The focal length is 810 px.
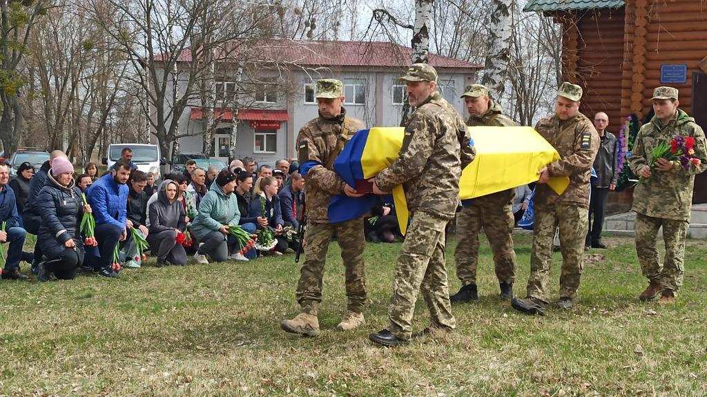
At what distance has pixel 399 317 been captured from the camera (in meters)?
6.08

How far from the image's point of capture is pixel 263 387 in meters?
5.16

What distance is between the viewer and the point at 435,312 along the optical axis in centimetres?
645

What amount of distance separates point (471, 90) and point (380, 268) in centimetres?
376

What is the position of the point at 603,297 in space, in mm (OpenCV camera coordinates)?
(2574, 1022, 8281)

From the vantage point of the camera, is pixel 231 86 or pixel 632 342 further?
pixel 231 86

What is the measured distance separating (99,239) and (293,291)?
132 inches

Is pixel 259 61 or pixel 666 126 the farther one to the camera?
pixel 259 61

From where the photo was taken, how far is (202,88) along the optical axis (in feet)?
114

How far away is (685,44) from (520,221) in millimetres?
5981

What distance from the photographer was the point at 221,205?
12625mm

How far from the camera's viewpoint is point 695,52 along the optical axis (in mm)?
15930

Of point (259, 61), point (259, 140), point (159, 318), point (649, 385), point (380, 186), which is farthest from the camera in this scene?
point (259, 140)

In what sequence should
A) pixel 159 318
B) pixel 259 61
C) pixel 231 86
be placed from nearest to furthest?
pixel 159 318, pixel 259 61, pixel 231 86

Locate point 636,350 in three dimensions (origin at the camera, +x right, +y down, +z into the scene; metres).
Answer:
(2.08, 1.12, 5.93)

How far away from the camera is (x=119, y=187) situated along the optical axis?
11.1 meters

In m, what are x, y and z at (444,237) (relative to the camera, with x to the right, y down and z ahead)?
(0.73, 0.31, 6.48)

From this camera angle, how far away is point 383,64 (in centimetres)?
3941

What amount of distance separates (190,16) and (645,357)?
26.1 metres

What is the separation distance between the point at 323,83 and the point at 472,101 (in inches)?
78.5

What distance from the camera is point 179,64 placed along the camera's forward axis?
40625 mm

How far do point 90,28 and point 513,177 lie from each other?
3349 cm

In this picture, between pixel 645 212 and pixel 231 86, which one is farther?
pixel 231 86
